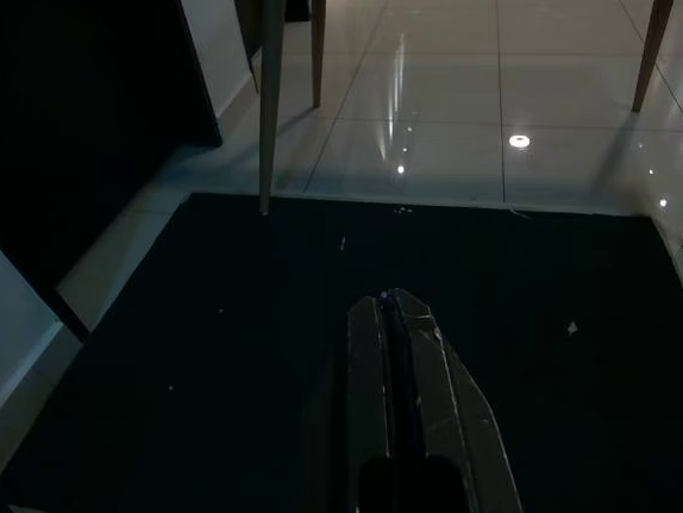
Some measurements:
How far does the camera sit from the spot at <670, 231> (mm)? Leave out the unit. 1113
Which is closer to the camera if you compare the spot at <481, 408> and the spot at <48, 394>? spot at <481, 408>
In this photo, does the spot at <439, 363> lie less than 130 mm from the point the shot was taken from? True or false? true
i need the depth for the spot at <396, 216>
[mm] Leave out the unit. 1239
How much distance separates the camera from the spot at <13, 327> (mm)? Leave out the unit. 890
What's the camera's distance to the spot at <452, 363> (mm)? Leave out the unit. 82
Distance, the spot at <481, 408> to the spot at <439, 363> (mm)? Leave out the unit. 9
